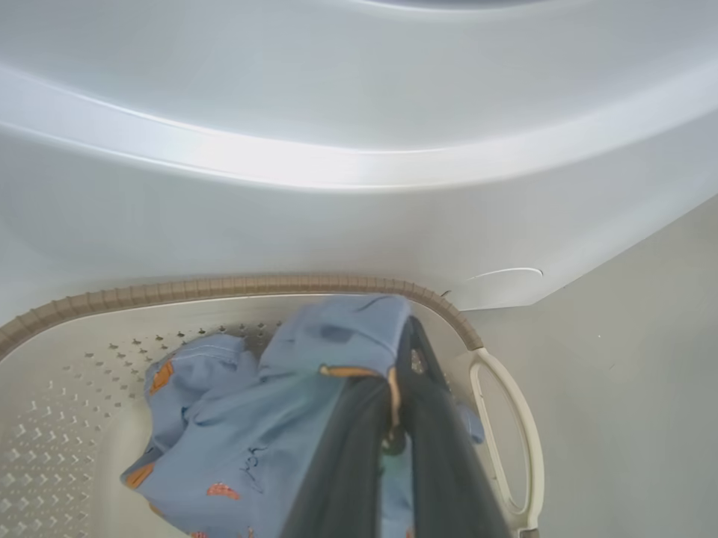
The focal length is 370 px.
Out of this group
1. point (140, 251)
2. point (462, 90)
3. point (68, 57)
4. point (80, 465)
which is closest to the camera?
point (68, 57)

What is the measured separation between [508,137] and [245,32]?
129 millimetres

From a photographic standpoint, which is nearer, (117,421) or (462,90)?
(462,90)

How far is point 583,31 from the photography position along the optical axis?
0.451ft

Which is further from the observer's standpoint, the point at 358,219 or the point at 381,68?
the point at 358,219

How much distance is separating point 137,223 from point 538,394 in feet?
1.352

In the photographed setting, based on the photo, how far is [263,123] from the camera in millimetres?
157

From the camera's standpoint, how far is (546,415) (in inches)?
15.39

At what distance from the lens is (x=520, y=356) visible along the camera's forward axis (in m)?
0.413

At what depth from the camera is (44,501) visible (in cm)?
23.1

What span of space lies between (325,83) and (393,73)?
0.028 metres

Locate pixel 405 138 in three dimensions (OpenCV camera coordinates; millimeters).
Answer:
(23, -64, 175)

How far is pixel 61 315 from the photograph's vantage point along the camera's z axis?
0.203 meters

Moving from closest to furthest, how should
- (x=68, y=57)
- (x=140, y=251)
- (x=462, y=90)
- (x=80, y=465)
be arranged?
(x=68, y=57) < (x=462, y=90) < (x=140, y=251) < (x=80, y=465)

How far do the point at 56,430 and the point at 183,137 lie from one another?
212 mm

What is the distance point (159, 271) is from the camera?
0.715 feet

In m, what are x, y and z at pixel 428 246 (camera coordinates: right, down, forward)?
(0.048, -0.015, 0.250)

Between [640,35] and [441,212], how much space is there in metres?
0.125

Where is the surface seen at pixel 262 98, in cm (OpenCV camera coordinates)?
(-3.8, -6.8, 14.8)

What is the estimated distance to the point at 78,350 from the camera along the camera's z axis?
22.8 cm

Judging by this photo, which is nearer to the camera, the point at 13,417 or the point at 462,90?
the point at 462,90

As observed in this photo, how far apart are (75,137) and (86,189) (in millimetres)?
25

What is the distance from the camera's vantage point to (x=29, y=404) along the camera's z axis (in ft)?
0.717
